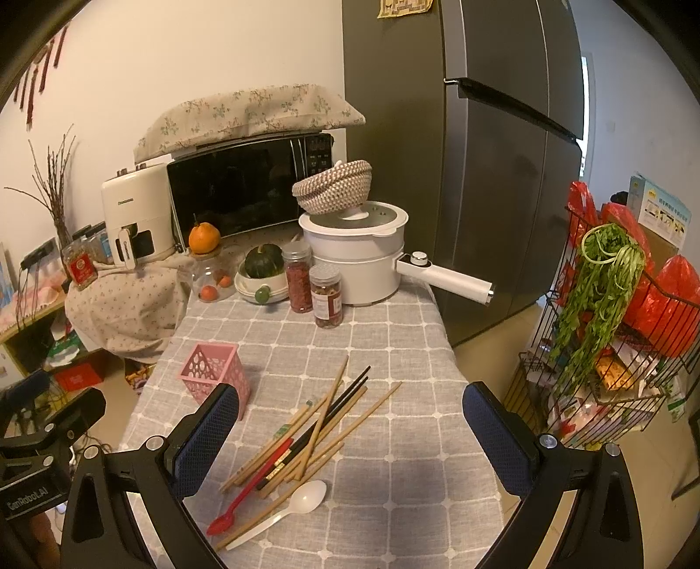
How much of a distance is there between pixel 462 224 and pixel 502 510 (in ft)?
1.894

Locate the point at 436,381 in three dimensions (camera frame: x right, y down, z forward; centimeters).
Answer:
(14.0, 12.2, 41.9)

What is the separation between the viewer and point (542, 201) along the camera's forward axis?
27.25 inches

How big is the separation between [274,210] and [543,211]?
884mm

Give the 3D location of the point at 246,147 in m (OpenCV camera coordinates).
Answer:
(-0.263, -0.398, 0.547)

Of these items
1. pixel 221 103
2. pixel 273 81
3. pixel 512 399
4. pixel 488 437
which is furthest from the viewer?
pixel 273 81

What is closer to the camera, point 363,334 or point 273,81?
point 363,334

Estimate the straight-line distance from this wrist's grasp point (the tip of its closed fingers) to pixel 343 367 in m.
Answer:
0.331

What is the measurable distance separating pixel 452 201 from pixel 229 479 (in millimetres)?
682

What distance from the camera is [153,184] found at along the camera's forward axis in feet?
1.775

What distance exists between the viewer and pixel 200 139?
0.462 metres

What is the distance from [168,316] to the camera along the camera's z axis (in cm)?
68.0

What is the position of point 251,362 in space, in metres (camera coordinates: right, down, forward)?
(-0.184, 0.099, 0.465)

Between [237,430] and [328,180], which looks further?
[328,180]

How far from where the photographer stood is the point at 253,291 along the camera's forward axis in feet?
1.872

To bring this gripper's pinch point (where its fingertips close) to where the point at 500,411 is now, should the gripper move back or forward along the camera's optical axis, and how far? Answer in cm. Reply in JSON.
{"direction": "back", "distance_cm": 5.1}

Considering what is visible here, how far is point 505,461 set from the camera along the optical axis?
6.7cm

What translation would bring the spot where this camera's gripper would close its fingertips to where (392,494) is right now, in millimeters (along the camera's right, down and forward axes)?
(49, 194, 144)

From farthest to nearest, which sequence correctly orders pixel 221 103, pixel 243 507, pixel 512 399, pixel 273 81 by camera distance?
pixel 273 81 → pixel 512 399 → pixel 221 103 → pixel 243 507

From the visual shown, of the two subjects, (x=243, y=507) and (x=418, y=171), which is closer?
(x=243, y=507)

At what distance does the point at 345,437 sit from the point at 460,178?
1.826 ft

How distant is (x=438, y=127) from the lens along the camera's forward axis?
509mm

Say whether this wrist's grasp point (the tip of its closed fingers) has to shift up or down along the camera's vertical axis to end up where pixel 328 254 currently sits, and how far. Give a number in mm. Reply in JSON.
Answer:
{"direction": "up", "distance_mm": 139}

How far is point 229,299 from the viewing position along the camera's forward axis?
627mm

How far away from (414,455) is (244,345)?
367mm

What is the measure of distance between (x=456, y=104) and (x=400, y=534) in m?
0.753

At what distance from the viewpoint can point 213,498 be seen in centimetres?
25.7
